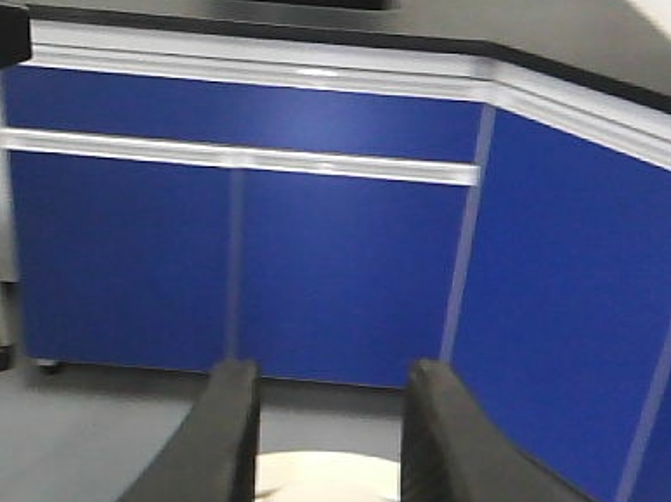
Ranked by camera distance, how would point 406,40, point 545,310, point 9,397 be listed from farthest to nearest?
point 9,397 > point 545,310 > point 406,40

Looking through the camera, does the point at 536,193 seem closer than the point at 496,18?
Yes

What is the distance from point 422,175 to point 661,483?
0.578 m

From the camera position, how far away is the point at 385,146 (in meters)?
1.380

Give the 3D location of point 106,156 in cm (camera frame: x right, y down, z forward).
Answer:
(-38.3, -15.8, 142.0)

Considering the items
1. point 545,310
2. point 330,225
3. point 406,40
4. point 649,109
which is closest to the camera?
point 649,109

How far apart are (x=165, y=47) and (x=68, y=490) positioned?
0.760m

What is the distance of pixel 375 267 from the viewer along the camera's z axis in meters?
1.499

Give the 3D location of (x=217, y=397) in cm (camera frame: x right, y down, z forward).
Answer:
(-1.4, 1.8, 10.4)

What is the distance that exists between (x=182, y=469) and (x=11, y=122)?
1429mm

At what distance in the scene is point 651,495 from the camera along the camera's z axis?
125.5 cm

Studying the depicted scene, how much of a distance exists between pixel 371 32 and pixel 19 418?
970mm

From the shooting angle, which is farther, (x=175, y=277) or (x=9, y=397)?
(x=9, y=397)

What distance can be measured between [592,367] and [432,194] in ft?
1.215

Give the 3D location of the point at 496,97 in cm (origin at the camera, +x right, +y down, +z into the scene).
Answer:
(24.9, -23.9, 131.8)

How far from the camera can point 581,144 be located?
1.222 metres

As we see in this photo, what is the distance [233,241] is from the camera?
1.488m

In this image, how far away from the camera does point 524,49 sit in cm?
124.3

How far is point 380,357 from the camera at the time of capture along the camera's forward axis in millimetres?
1599

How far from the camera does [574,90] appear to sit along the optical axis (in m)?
1.206

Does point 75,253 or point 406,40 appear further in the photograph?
point 75,253

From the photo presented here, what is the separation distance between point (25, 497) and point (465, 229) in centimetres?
86.0

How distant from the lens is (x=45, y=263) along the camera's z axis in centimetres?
153.6
